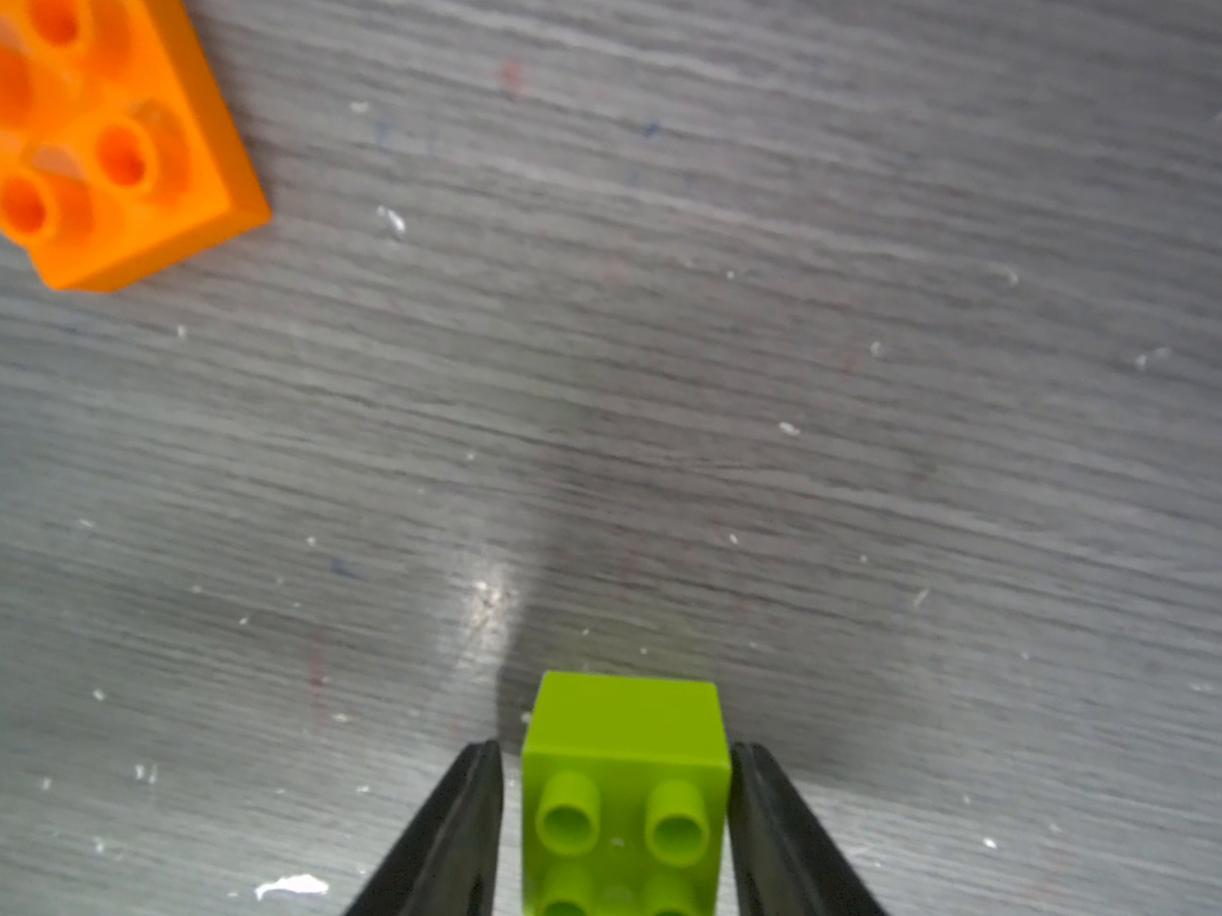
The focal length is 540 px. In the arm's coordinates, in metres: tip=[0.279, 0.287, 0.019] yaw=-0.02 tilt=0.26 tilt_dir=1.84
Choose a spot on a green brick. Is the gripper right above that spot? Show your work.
Green brick: pixel (628, 767)
Going straight down, the gripper lands at: (634, 768)
Gap right in the image ≈ 0.000 m
Gap up in the image ≈ 0.009 m
Image right, in the arm's axes = (cos(yaw), sin(yaw)) = (cos(-0.02), sin(-0.02)) = (1.000, -0.020)
Image up, in the arm's axes = (-sin(yaw), cos(yaw)) = (0.020, 1.000)
Move = gap right × image right + gap up × image up = 0.000 × (1.000, -0.020) + 0.009 × (0.020, 1.000) = (0.000, 0.009) m
Target = tip + move = (0.279, 0.287) + (0.000, 0.009) = (0.279, 0.296) m
Distance to move = √(0.000² + 0.009²) = 0.009 m
Lined up (within 0.02 m)? 0.009 < 0.02, so yes
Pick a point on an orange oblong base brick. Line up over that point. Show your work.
Orange oblong base brick: pixel (62, 60)
Going straight down, the gripper lands at: (634, 768)
Gap right in the image ≈ -0.072 m
Gap up in the image ≈ 0.102 m
Image right, in the arm's axes = (cos(yaw), sin(yaw)) = (cos(-0.02), sin(-0.02)) = (1.000, -0.020)
Image up, in the arm's axes = (-sin(yaw), cos(yaw)) = (0.020, 1.000)
Move = gap right × image right + gap up × image up = -0.072 × (1.000, -0.020) + 0.102 × (0.020, 1.000) = (-0.070, 0.103) m
Target = tip + move = (0.279, 0.287) + (-0.070, 0.103) = (0.209, 0.390) m
Distance to move = √((-0.070)² + 0.103²) = 0.125 m
Lined up to begin with (within 0.02 m)? 0.125 ≥ 0.02, so no
